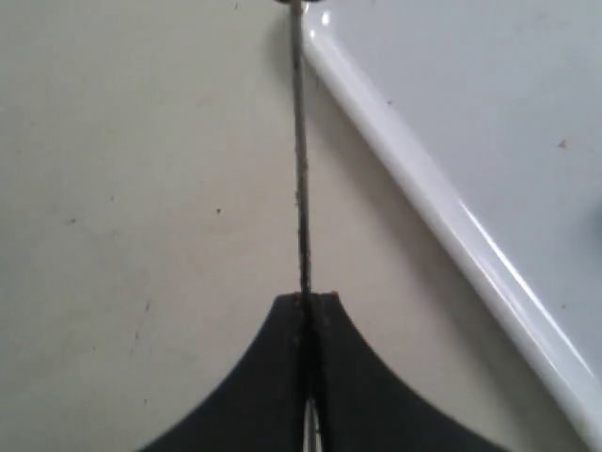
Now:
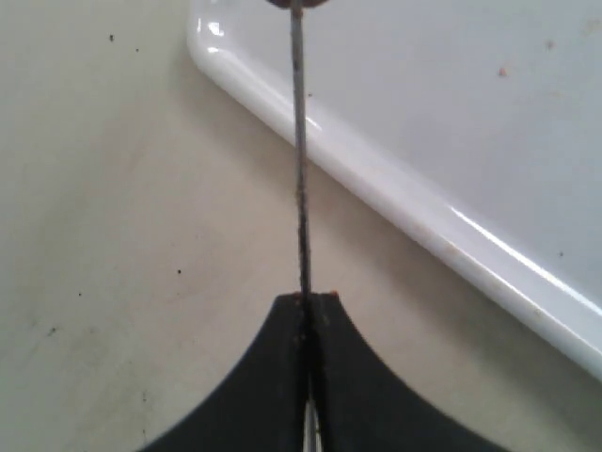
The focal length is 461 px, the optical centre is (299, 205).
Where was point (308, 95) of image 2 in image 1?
[387, 102]
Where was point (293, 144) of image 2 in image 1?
[366, 139]
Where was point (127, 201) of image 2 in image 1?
[188, 132]
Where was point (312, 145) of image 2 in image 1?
[383, 146]
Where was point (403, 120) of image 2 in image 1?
[468, 152]
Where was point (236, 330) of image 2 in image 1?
[260, 278]
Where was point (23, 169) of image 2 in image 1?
[89, 66]
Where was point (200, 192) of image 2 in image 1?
[263, 149]
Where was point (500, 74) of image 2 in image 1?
[561, 146]
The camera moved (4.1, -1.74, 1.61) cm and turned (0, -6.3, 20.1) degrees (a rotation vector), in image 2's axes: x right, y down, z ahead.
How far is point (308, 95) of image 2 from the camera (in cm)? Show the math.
Same point in image 1: (387, 102)
Lens distortion: small
Corrected for the turn = (387, 102) rotated by (0, 6.3, -20.1) degrees = (398, 66)
Shift in x = 398 - 308 = 90 px
Pixels from centre = 398 - 299 = 99 px
Depth = (focal length * move right - pixels from centre * move ahead) / shift = (461 * 4.1 - 99 * 1.61) / 90 = (1890.1 - 159.39) / 90 = 1730.71 / 90 = 19.2 cm
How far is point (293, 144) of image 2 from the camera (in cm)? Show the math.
Same point in image 1: (366, 139)
Lens distortion: small
Corrected for the turn = (366, 139) rotated by (0, 6.3, -20.1) degrees = (390, 109)
Shift in x = 390 - 293 = 97 px
Pixels from centre = 390 - 299 = 91 px
Depth = (focal length * move right - pixels from centre * move ahead) / shift = (461 * 4.1 - 91 * 1.61) / 97 = (1890.1 - 146.51) / 97 = 1743.59 / 97 = 18.0 cm
